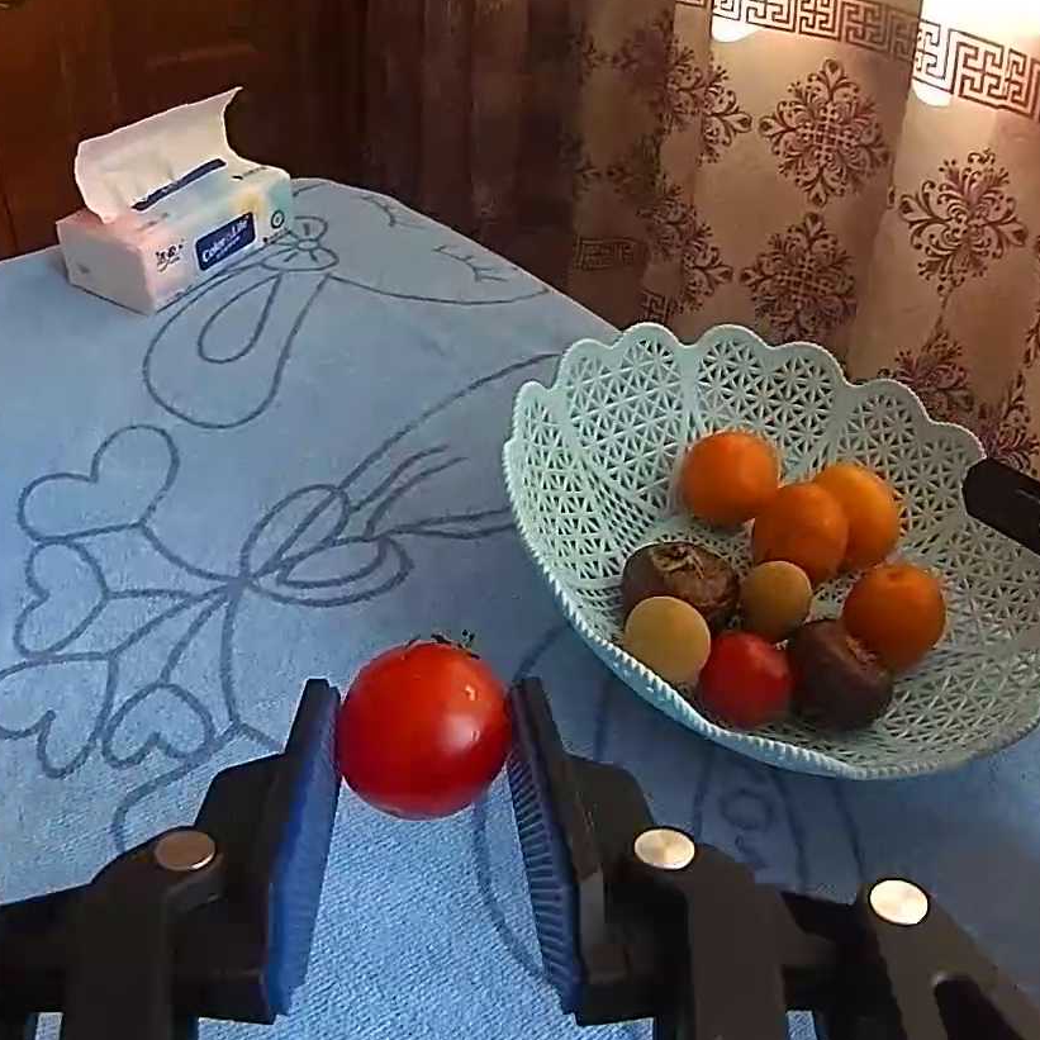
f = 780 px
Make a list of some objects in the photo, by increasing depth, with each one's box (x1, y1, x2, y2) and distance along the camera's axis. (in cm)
- yellow-green round fruit: [622, 595, 712, 688], 22.4 cm
- orange fruit: [840, 561, 948, 673], 23.2 cm
- yellow-green round fruit: [740, 560, 813, 641], 23.9 cm
- orange fruit: [750, 481, 849, 585], 25.4 cm
- orange fruit: [816, 461, 902, 570], 26.8 cm
- orange fruit: [678, 431, 780, 527], 28.6 cm
- tissue box: [57, 160, 291, 314], 40.0 cm

